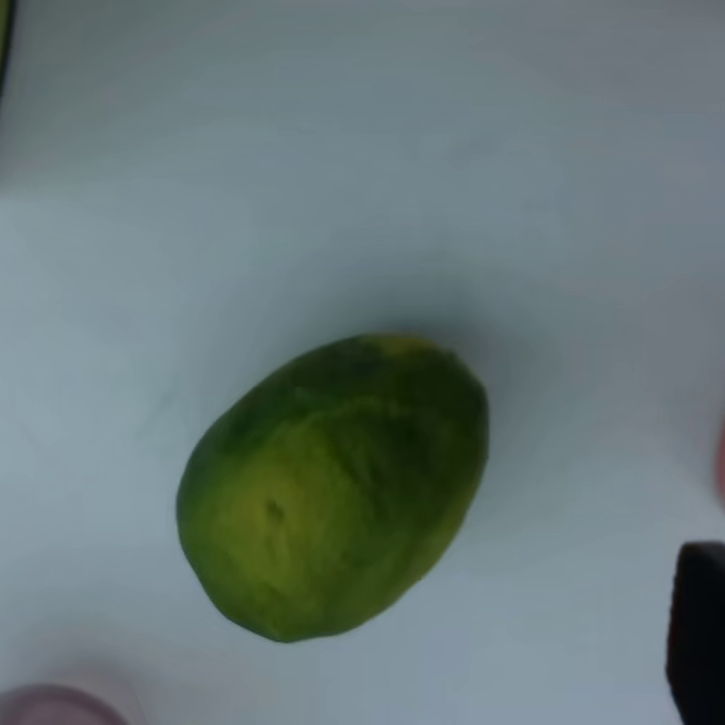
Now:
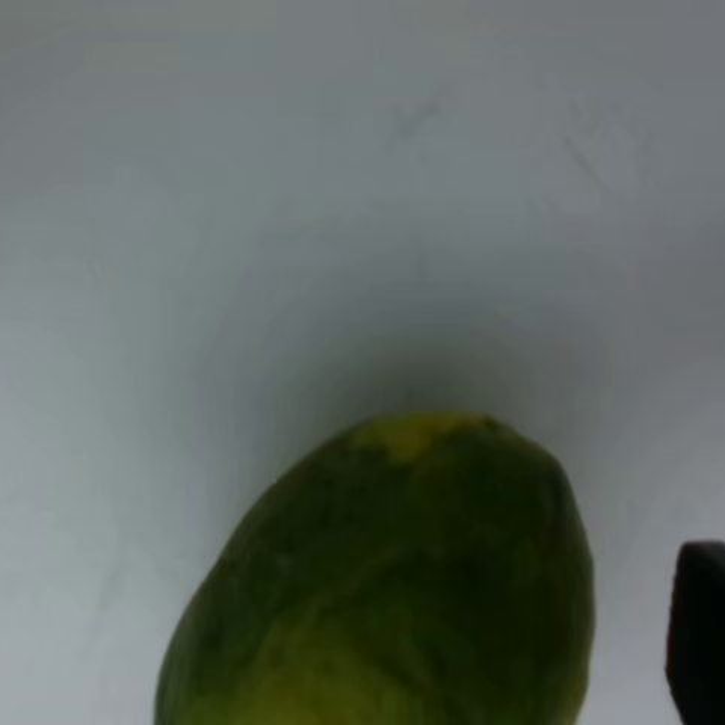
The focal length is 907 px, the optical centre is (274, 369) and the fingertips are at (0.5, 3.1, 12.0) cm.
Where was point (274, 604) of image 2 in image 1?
[286, 412]
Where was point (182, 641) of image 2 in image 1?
[217, 429]
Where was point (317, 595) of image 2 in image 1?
[314, 413]
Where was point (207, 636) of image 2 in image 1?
[237, 425]
